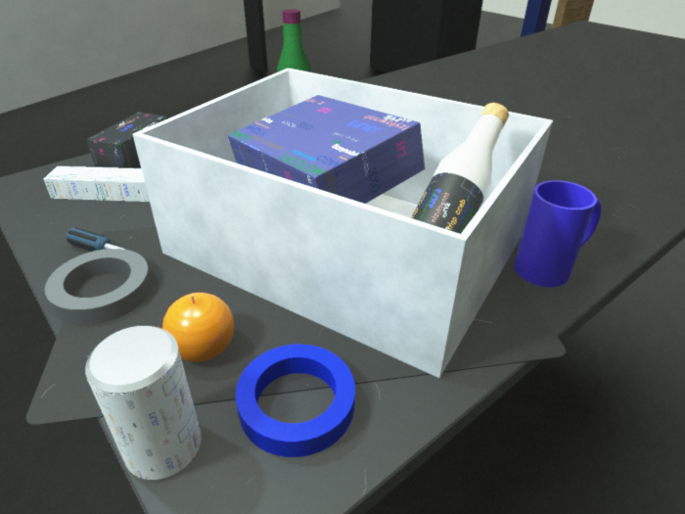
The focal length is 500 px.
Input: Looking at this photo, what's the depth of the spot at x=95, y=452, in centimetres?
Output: 114.3
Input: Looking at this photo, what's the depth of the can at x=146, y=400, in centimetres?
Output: 36.1
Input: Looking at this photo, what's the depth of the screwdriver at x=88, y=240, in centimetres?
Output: 66.2
